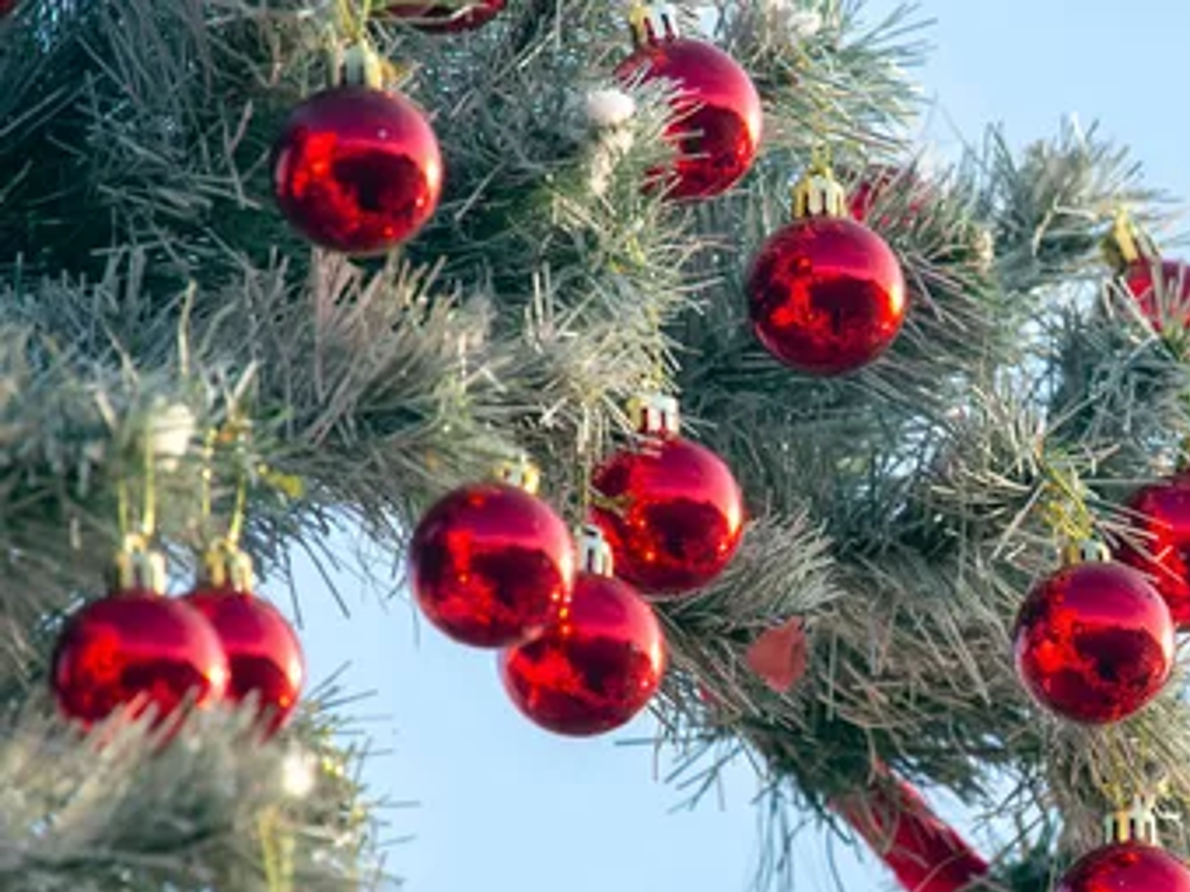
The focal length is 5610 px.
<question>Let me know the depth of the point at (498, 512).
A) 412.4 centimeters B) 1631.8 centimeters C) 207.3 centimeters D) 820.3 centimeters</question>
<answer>C)</answer>
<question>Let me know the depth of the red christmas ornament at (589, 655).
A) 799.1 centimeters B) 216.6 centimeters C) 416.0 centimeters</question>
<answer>B)</answer>
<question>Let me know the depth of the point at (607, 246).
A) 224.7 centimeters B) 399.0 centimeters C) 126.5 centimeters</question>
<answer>A)</answer>
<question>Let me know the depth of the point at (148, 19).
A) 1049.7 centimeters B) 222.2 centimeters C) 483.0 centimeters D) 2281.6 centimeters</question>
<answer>B)</answer>
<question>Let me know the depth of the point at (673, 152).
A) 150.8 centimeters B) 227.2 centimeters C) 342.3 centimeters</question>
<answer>B)</answer>
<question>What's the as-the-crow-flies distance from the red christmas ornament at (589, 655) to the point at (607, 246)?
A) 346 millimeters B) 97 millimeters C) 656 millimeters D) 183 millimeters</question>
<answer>D)</answer>
